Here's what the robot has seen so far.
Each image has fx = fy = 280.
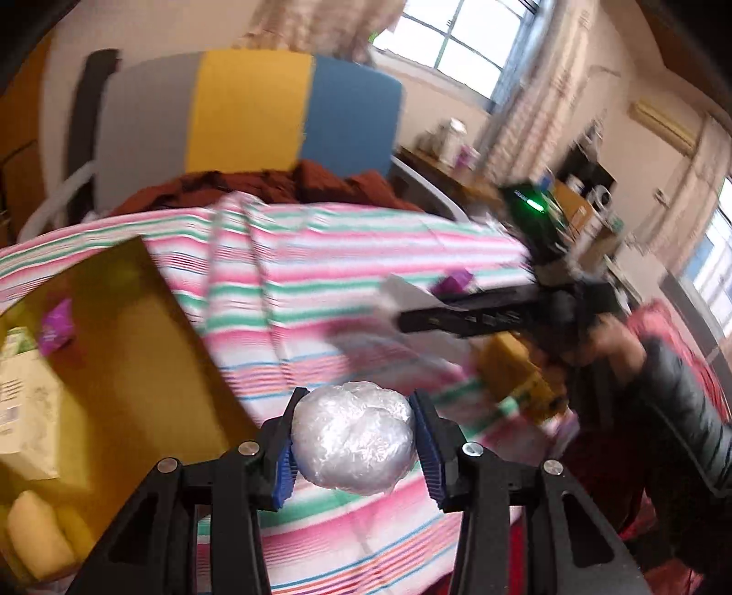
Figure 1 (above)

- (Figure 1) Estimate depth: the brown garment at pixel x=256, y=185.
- 73 cm
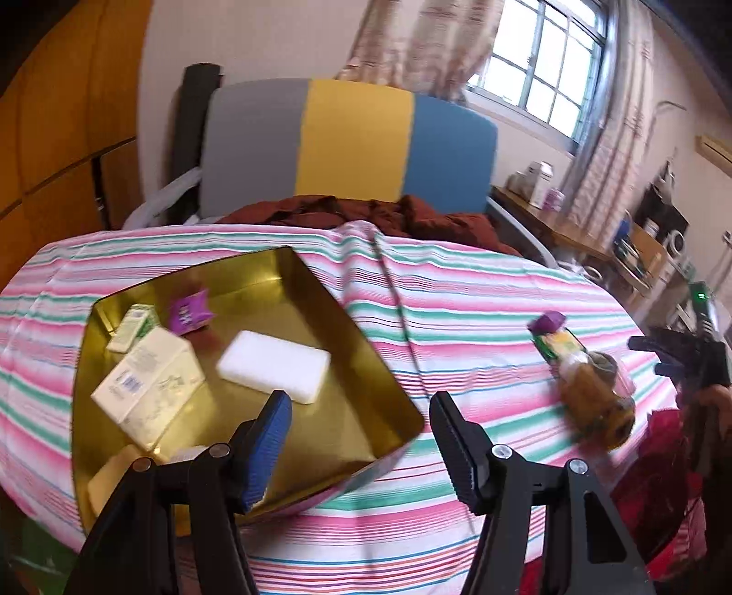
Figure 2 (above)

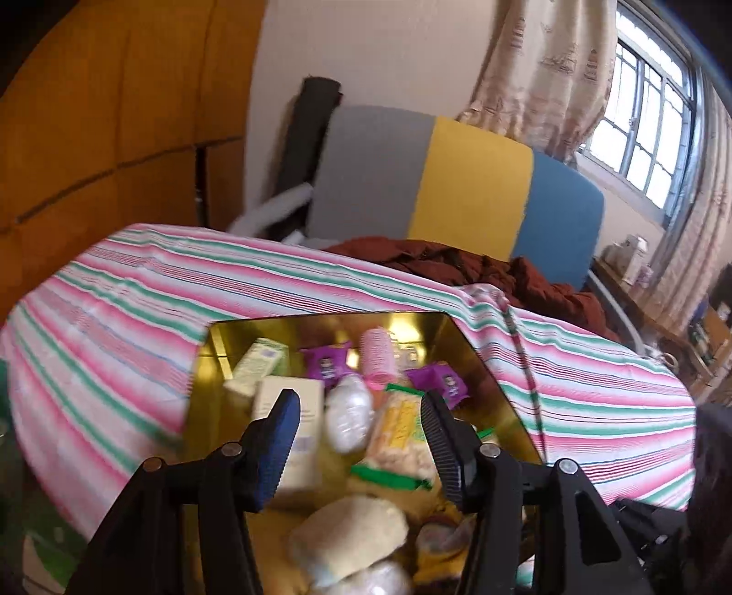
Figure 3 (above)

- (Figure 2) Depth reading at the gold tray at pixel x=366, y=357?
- 25 cm
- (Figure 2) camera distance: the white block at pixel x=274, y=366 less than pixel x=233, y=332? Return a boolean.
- true
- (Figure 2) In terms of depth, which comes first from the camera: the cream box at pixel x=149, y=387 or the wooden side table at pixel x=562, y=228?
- the cream box
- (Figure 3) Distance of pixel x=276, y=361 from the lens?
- 27 cm
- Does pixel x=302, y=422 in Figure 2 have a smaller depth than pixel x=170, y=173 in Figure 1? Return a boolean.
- true
